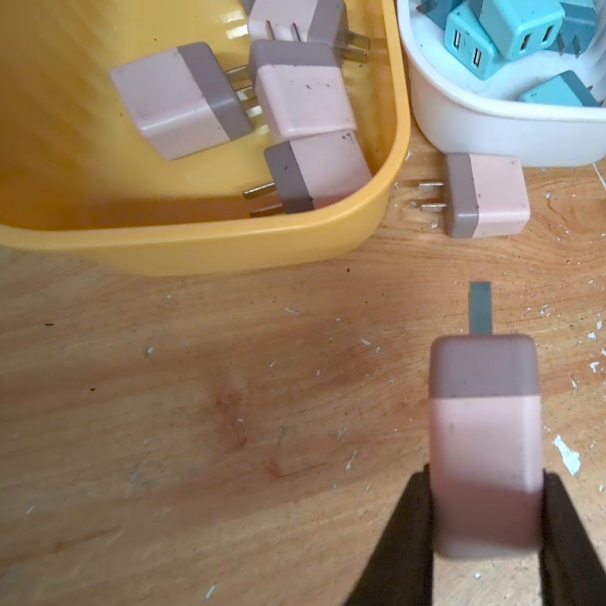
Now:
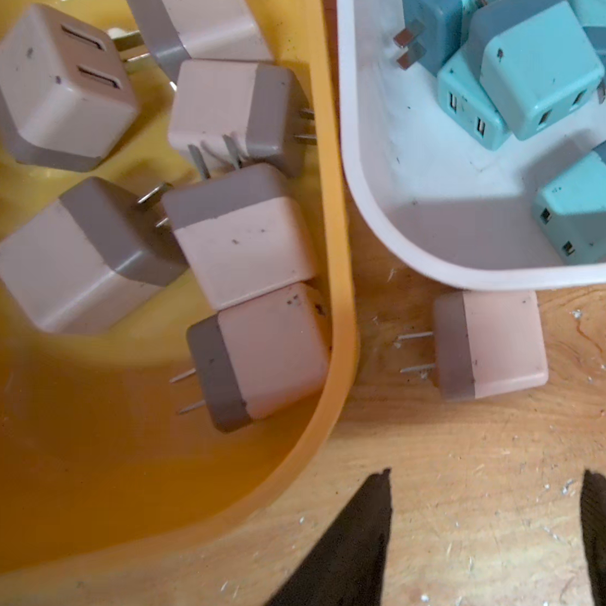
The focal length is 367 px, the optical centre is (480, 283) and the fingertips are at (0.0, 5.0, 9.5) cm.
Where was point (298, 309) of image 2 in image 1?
[350, 143]
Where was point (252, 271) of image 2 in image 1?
[318, 112]
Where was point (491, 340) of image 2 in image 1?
[490, 182]
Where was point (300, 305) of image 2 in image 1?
[351, 140]
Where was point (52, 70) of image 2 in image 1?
out of view
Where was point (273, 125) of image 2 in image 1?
[329, 29]
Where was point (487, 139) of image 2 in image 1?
[481, 69]
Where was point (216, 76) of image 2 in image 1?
out of view
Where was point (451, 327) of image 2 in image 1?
[460, 175]
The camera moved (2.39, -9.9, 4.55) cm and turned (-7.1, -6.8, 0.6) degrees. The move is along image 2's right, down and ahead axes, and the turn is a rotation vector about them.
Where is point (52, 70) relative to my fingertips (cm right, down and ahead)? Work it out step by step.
Match in image 1: out of view, so can't triangulate
Depth: about 13.5 cm
Right of the camera: about -15.9 cm
Down from the camera: about -7.3 cm
Offset = (right, down, depth) - fingertips = (-15.9, -7.3, 13.5) - (0.0, 5.0, 9.5) = (-15.9, -12.3, 4.0) cm
If I closed now, would that point be between the fingertips? no
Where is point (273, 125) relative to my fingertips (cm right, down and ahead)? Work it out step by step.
Match in image 1: (329, 29)
Lens distortion: small, but non-square pixels can throw off triangulation
Depth: about 15.4 cm
Right of the camera: about -8.7 cm
Down from the camera: about -6.2 cm
Offset = (right, down, depth) - fingertips = (-8.7, -6.2, 15.4) - (0.0, 5.0, 9.5) = (-8.7, -11.2, 5.9) cm
If I closed now, would that point be between the fingertips? no
